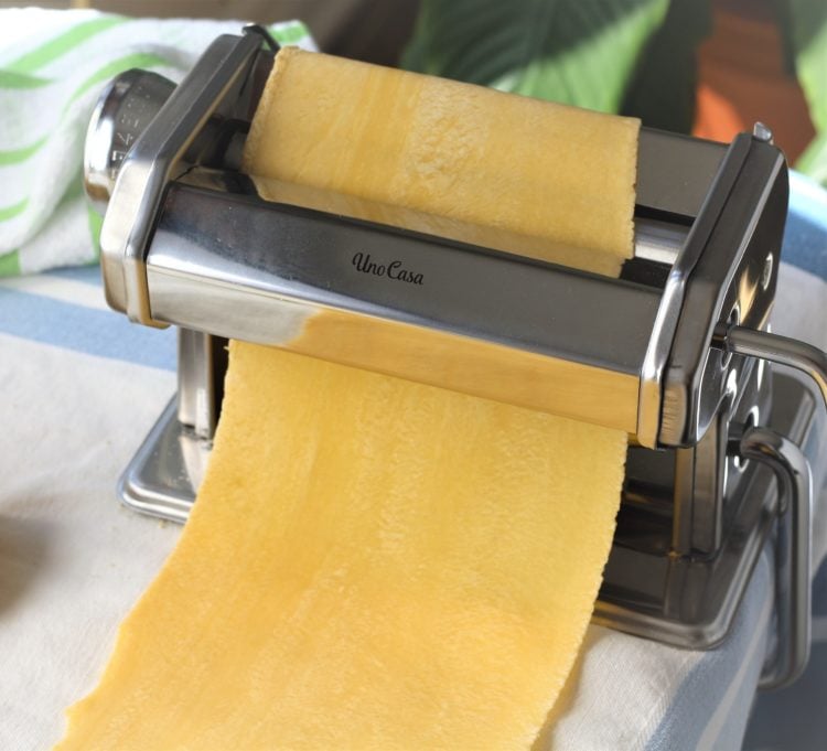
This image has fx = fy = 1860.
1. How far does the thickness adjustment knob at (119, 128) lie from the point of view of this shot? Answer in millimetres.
649
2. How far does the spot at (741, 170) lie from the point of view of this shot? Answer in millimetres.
609
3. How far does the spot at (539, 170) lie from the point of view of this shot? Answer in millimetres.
629
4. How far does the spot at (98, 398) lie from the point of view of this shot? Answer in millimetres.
767
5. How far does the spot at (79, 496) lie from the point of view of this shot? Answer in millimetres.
710
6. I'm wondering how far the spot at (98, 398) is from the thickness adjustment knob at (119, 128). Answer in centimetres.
15.5
